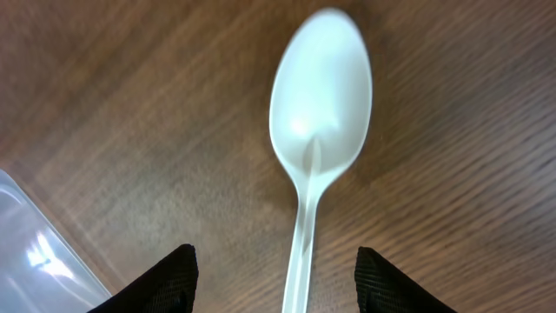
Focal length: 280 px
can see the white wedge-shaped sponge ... nope
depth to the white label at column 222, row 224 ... not in view
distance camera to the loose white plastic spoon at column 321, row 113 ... 11.0 cm
